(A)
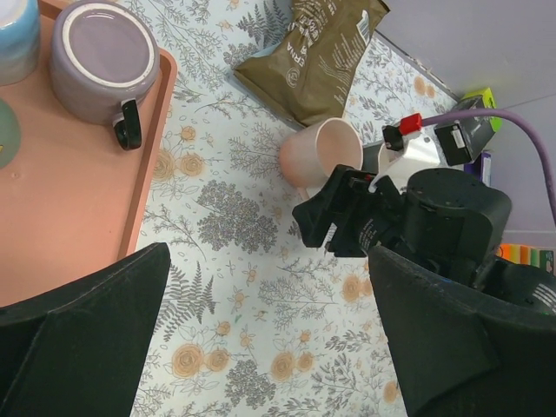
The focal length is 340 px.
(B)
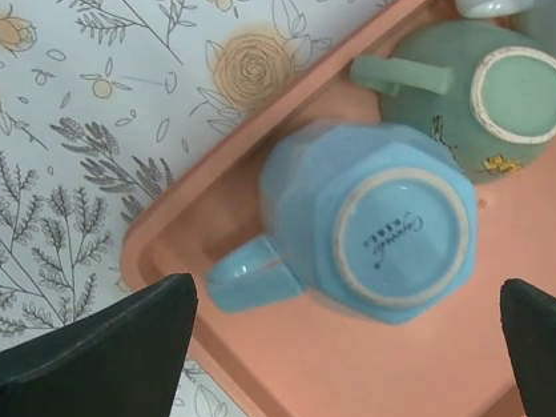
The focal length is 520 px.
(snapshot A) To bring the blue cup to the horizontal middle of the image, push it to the right.
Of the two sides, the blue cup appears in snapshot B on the right.
